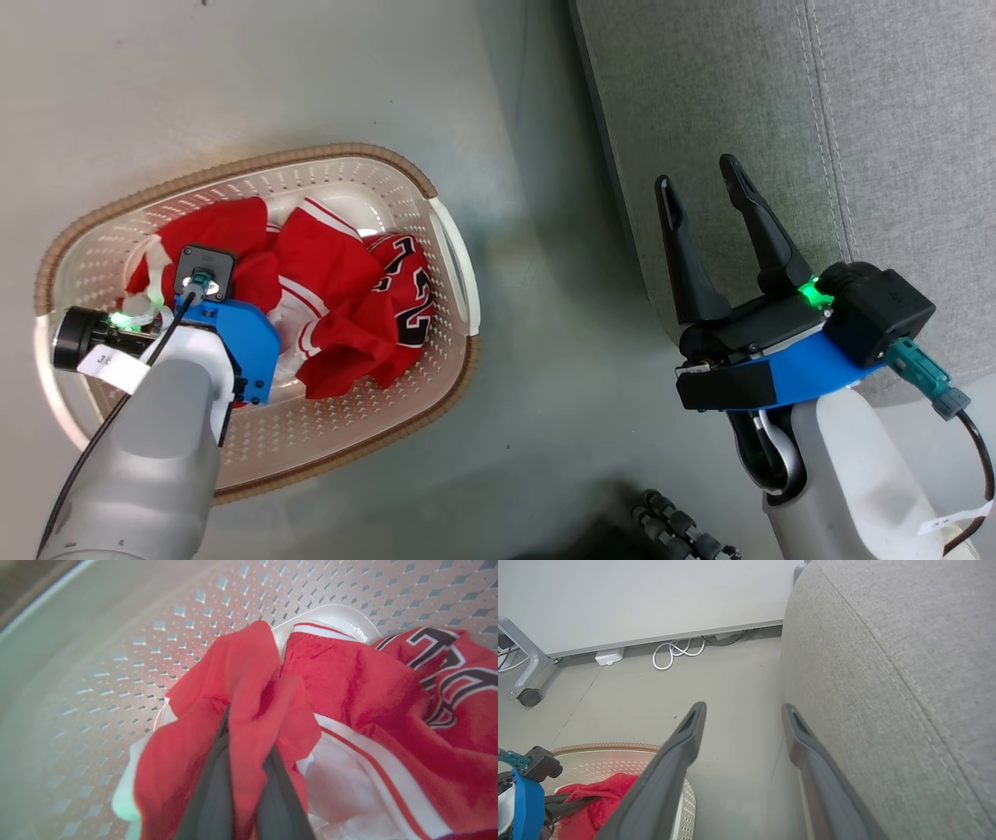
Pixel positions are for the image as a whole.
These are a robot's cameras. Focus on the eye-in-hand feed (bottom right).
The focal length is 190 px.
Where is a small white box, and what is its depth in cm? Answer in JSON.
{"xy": [610, 656], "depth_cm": 69.9}
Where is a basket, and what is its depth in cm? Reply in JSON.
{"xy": [607, 746], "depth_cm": 30.5}
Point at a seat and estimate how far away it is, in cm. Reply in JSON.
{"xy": [886, 657], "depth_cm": 12.3}
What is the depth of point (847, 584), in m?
0.186
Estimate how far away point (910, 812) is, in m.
0.087
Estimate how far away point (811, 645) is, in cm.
20.6
